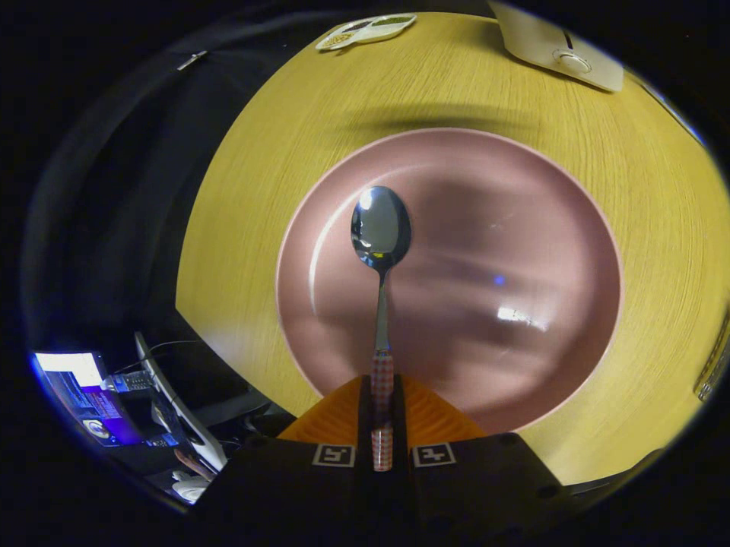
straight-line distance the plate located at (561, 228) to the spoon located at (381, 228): 11.5 centimetres
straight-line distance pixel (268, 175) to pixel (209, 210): 12.4 centimetres
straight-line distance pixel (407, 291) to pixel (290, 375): 15.1 centimetres
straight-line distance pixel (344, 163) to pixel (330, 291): 10.3 centimetres
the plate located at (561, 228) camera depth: 11.2 centimetres
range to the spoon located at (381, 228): 15.8 centimetres
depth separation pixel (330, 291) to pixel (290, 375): 3.6 centimetres
